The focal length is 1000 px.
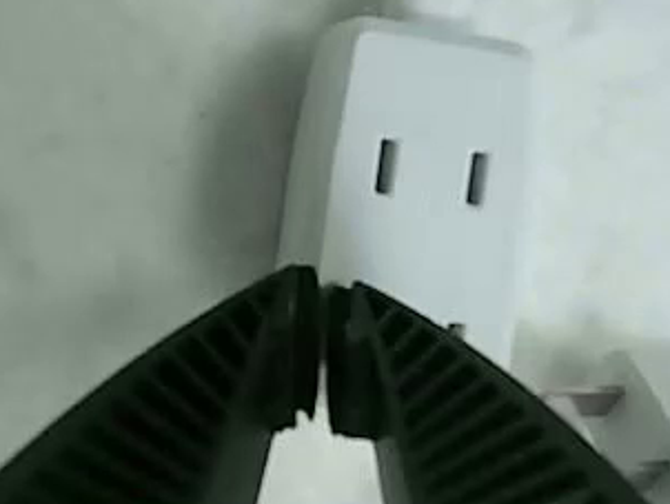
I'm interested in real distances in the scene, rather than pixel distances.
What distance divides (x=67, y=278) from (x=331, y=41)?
0.055m

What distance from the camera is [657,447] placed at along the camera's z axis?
17.1 cm

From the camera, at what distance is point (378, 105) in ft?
0.479

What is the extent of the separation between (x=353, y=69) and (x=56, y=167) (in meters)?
0.047

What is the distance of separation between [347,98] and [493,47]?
0.98 inches

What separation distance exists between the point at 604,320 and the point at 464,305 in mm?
42

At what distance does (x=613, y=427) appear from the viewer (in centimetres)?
18.0

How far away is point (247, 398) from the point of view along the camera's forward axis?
0.113 meters

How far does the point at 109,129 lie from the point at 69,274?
23 millimetres

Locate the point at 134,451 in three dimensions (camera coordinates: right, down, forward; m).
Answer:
(-0.020, 0.020, 0.102)

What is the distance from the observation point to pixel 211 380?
0.116 meters

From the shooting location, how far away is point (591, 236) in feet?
0.590

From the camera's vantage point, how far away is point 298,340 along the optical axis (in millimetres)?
131

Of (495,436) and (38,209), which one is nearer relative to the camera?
(495,436)

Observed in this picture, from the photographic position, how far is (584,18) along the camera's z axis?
17.1cm

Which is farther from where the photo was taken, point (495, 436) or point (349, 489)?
point (349, 489)

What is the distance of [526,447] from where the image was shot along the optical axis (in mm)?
103

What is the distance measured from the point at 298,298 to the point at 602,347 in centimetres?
7.6

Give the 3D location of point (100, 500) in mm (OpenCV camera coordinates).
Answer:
(-22, 23, 97)

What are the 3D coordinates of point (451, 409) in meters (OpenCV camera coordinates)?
(0.012, 0.017, 0.108)

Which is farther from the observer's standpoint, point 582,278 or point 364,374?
point 582,278
